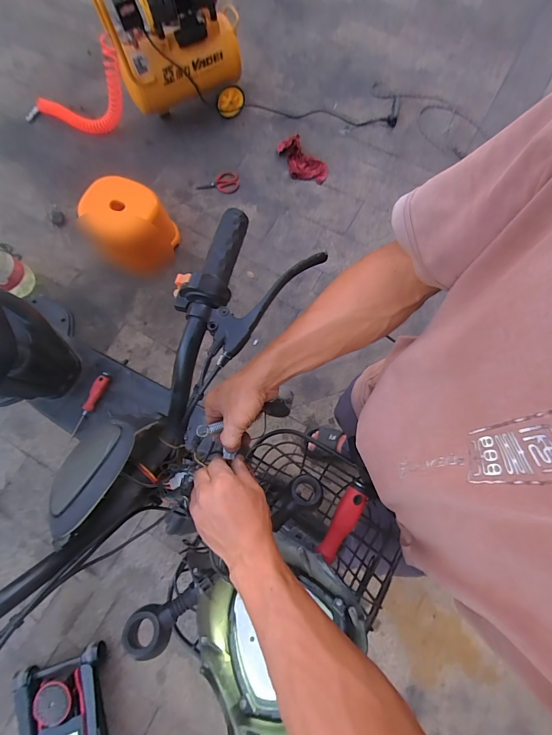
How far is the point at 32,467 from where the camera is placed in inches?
46.45

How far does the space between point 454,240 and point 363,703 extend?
351 millimetres

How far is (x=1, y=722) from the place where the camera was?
99.2 centimetres

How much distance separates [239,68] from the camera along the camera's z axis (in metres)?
1.33

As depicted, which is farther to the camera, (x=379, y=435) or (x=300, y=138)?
(x=300, y=138)

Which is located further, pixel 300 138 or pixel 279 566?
pixel 300 138

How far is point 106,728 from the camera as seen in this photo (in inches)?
39.38

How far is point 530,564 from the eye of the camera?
0.21 meters

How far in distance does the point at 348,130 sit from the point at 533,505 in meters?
1.67

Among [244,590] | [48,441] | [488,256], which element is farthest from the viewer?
[48,441]

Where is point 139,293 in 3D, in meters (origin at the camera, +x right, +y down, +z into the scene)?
(-0.525, -0.284, 1.310)

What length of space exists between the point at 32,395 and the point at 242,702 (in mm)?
802

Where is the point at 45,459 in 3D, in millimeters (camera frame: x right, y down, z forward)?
(-798, 318, 1182)

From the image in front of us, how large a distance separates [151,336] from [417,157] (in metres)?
1.39

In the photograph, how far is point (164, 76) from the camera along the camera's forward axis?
1204mm

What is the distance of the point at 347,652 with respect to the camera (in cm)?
26.5

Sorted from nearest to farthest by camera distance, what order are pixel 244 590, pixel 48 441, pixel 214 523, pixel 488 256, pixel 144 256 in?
1. pixel 488 256
2. pixel 244 590
3. pixel 214 523
4. pixel 48 441
5. pixel 144 256

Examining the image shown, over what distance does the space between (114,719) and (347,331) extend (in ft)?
4.49

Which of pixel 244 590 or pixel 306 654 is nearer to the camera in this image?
pixel 306 654

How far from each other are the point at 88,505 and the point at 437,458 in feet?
1.09

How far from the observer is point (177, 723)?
101.7 cm

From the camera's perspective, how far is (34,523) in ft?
3.72

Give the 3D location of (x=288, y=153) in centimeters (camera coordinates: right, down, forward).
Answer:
(5.0, -87.9, 140.2)
